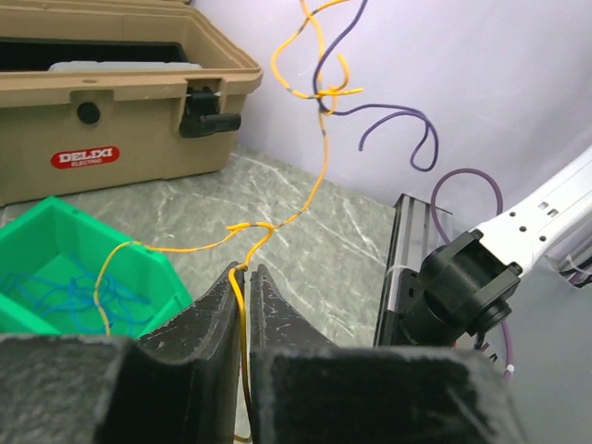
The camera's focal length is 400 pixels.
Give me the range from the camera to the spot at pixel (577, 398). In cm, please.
Maybe 50.6 cm.

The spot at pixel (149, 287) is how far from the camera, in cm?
It's about 39.8 cm away.

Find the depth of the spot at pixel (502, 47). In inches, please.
Looks like 21.9 in.

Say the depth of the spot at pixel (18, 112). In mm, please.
About 374 mm.

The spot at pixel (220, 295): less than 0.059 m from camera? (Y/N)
N.

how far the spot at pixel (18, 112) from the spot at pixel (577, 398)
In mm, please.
Around 708 mm, point to point.

